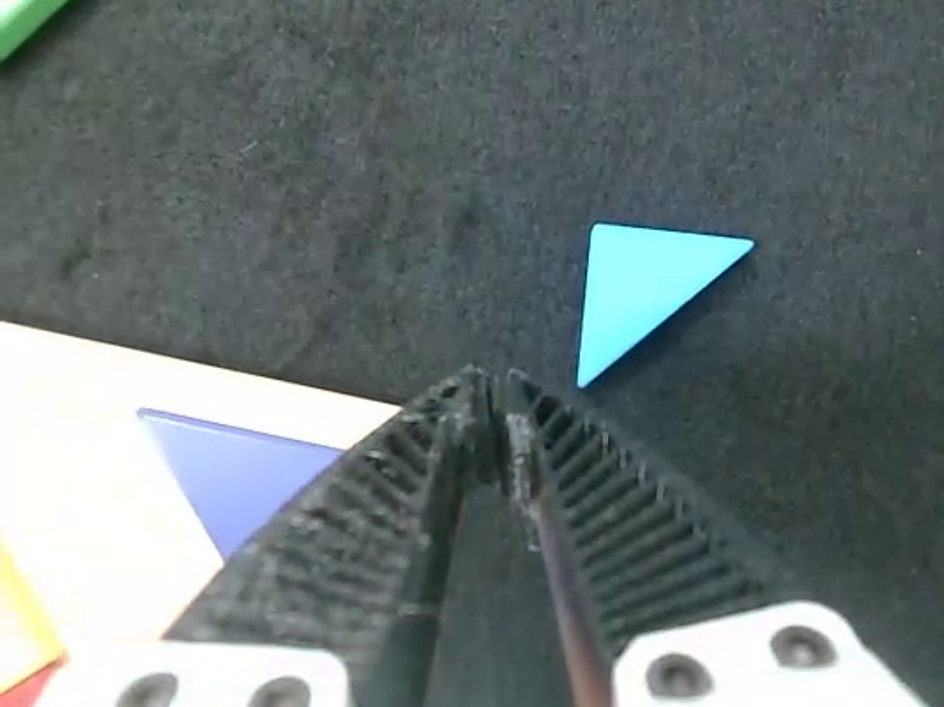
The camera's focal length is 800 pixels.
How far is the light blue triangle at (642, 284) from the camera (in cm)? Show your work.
True span: about 2.4 cm
Edges: (594, 225), (669, 317)
Span in pixels = sqrt((669 - 594)^2 + (317 - 225)^2) = 119 px
Distance from the camera = focal length * true span / span in pixels = 800 * 2.4 / 119 = 16.1 cm
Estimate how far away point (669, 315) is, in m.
0.166
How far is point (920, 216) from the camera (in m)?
0.179
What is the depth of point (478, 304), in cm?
17.3
